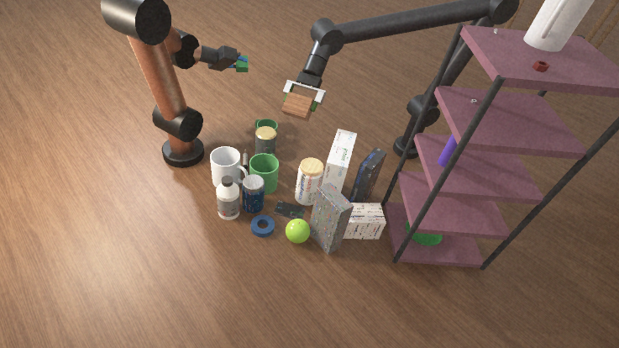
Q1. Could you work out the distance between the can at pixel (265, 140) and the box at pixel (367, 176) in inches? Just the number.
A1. 12.9

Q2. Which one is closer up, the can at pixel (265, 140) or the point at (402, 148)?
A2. can at pixel (265, 140)

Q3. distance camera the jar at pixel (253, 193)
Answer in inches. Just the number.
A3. 37.4

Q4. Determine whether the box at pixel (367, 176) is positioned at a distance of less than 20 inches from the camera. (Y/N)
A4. N

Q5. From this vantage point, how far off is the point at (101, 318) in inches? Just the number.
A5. 29.4

